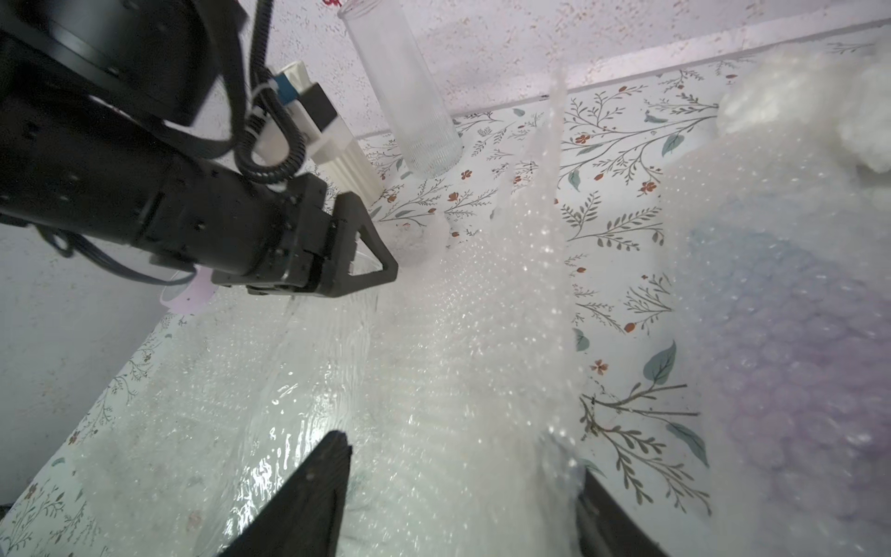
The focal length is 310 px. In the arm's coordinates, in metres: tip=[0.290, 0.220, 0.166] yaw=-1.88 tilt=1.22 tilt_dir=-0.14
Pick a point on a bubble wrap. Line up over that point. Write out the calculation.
Bubble wrap: pixel (781, 246)
Spot straight below the gripper: (542, 510)
Offset right in the picture ≈ 0.151 m
Offset up in the picture ≈ 0.088 m
Picture right, in the arm's axes = (cos(yaw), sin(yaw)) = (cos(-1.88), sin(-1.88)) = (-0.304, -0.953)
Picture up, in the arm's axes = (-sin(yaw), cos(yaw)) = (0.953, -0.304)
Move = offset right * picture right + offset up * picture up = 0.151 * (-0.304, -0.953) + 0.088 * (0.953, -0.304) = (0.038, -0.171) m
Goal = tip + move = (0.290, 0.220) + (0.038, -0.171) = (0.328, 0.049) m
Length of the move = sqrt(0.038^2 + (-0.171)^2) = 0.175 m
Lined up already (within 0.02 m)? 0.175 >= 0.02, so no
